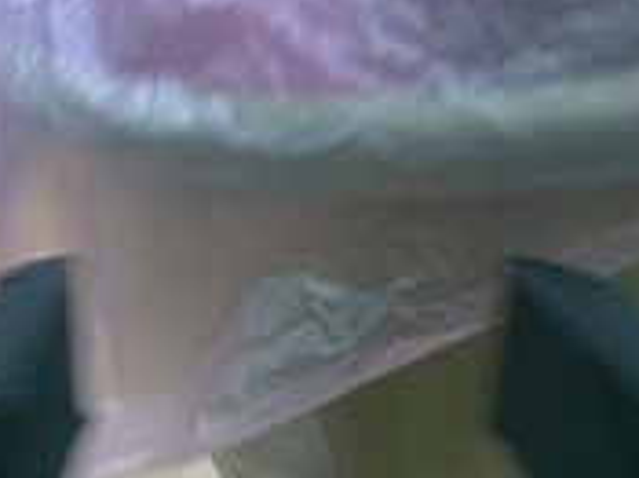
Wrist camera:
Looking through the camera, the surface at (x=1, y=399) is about 68 mm away.
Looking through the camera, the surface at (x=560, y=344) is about 87 mm away.
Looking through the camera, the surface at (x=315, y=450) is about 174 mm away.
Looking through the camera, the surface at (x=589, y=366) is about 81 mm away.
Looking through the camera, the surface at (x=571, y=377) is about 85 mm away.
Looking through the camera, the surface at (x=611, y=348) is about 80 mm away.
